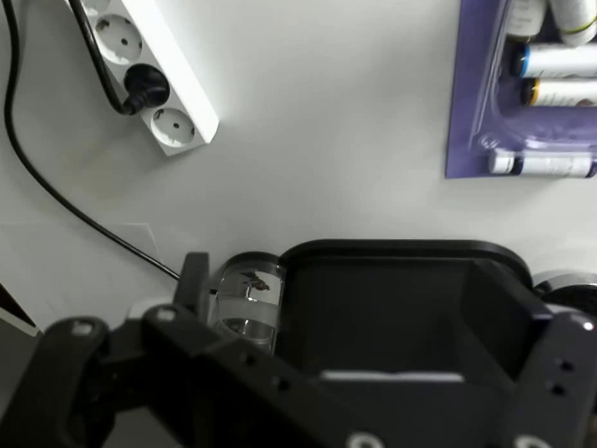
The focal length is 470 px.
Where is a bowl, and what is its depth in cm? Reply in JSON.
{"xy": [575, 136], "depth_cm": 39.4}
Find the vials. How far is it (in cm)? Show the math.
Location: (568, 59)
Edge pixels: (579, 46), (580, 77)
Span in the image = √((580 - 579)² + (77 - 46)²) = 31 px
Real span ≈ 2.2 cm
Distance = focal length × real span / span in the image = 470 × 2.2 / 31 = 33.4 cm
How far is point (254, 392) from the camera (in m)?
0.082
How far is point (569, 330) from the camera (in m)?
0.112
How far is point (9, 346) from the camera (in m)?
1.137
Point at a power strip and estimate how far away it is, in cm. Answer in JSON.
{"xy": [179, 68], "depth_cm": 40.0}
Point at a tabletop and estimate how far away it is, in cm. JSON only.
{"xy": [323, 172], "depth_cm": 46.4}
